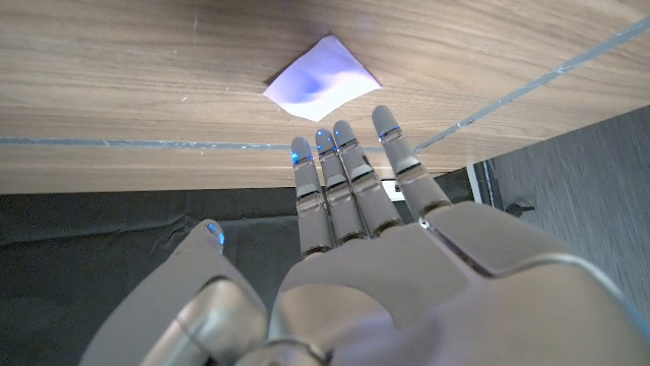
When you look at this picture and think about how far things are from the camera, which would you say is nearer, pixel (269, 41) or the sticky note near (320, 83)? pixel (269, 41)
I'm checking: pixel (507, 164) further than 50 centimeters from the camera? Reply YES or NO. YES
